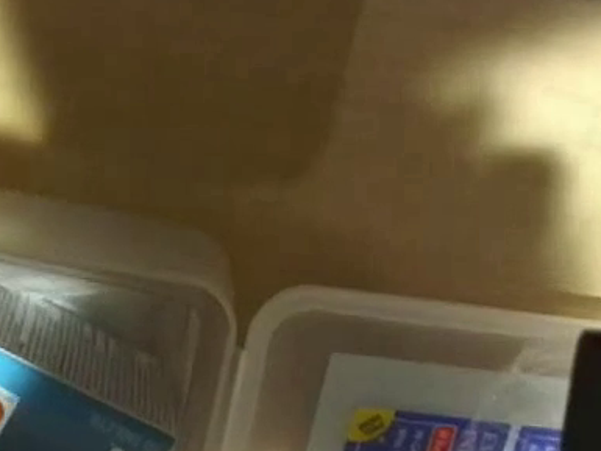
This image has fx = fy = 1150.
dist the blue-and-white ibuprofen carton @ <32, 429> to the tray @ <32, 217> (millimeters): 66
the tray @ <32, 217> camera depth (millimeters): 335
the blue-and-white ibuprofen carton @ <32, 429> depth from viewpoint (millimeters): 306
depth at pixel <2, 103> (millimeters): 344
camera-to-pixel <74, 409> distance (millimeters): 307
